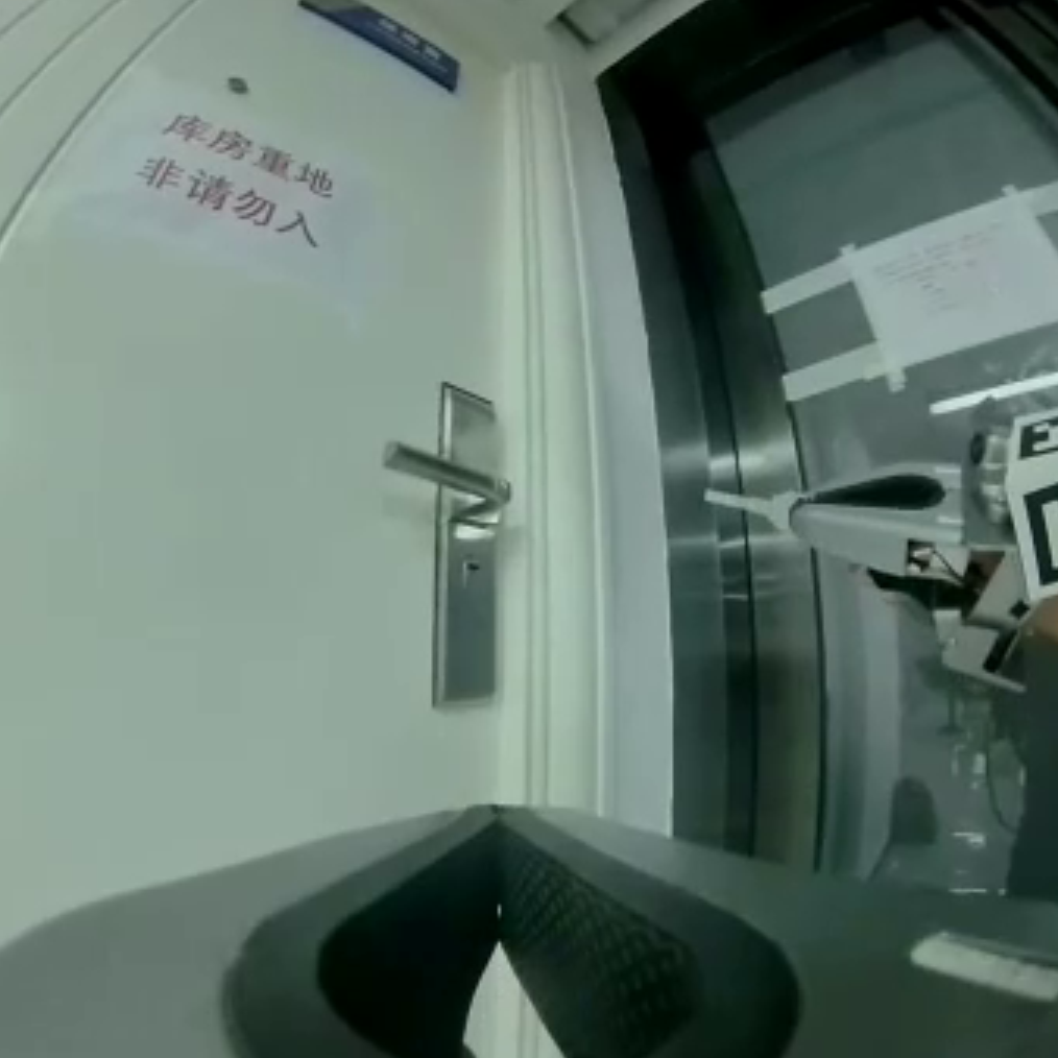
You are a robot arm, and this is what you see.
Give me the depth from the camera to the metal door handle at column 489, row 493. 43.9 cm.
